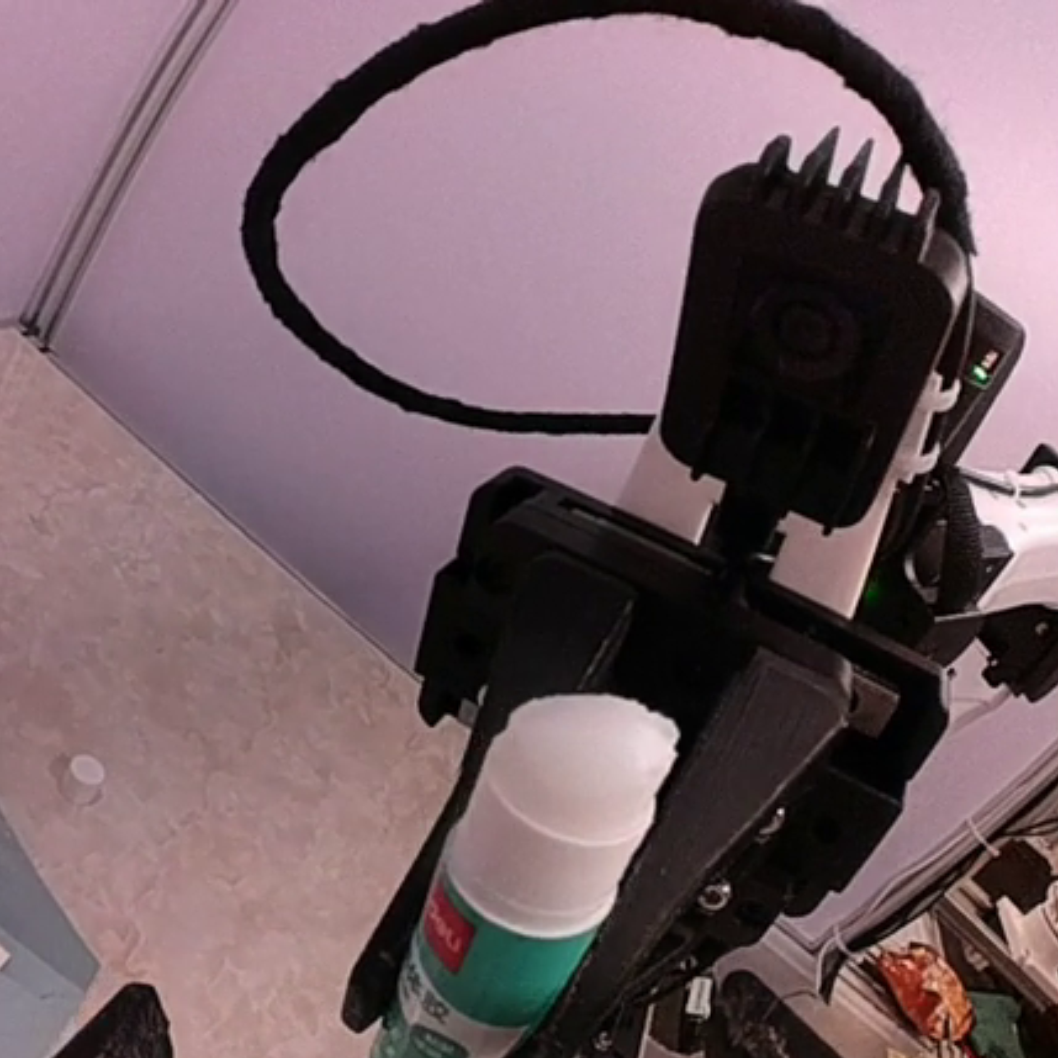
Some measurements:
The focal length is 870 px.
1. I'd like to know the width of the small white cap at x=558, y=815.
About 17 mm.
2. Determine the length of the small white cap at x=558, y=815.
About 25 mm.
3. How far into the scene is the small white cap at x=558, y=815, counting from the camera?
About 79 mm.
